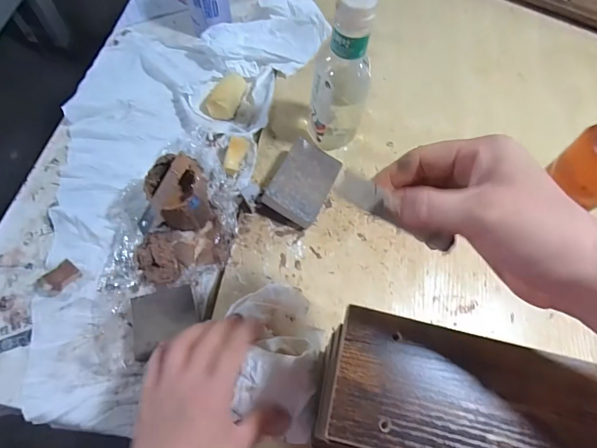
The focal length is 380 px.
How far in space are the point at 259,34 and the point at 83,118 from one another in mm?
284

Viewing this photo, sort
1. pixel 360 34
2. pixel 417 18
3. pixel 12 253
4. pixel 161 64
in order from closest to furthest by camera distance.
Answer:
pixel 360 34 < pixel 12 253 < pixel 161 64 < pixel 417 18

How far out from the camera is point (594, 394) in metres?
0.251

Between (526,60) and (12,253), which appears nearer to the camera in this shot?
(12,253)

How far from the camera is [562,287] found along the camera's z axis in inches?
7.47

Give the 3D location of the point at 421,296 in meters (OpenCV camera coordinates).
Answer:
(0.147, 0.087, 0.451)

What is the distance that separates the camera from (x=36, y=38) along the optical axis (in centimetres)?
158.2

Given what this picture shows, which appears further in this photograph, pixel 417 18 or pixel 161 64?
pixel 417 18

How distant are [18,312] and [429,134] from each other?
56.9 centimetres

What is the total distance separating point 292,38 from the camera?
0.573 metres

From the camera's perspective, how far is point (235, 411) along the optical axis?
0.336 meters

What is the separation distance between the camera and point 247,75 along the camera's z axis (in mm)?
576

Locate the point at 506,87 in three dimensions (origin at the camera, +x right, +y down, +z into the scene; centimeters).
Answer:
(32.7, -21.4, 59.5)

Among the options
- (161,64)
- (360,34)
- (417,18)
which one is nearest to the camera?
(360,34)

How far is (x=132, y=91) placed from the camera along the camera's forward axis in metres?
0.564

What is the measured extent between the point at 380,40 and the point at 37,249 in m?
0.586

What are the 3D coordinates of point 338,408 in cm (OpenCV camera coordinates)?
(2.6, 11.8, 24.1)

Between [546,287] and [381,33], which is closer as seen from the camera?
[546,287]

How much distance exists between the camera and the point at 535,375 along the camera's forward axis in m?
0.256

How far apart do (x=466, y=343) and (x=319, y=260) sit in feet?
0.728

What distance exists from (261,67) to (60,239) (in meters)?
0.367

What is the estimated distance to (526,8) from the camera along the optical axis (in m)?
0.661

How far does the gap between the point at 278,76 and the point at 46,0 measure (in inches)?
56.97
